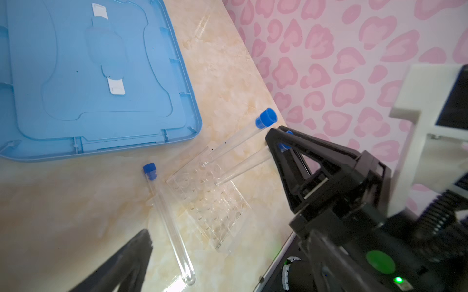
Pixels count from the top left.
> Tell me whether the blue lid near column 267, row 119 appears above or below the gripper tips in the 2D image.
Above.
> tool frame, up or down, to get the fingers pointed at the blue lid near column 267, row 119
Up.
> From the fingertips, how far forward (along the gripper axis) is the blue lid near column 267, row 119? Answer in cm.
9.9 centimetres forward.
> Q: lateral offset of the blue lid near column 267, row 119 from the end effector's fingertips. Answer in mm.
42 millimetres to the right.
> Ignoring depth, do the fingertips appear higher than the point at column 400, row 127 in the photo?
No.
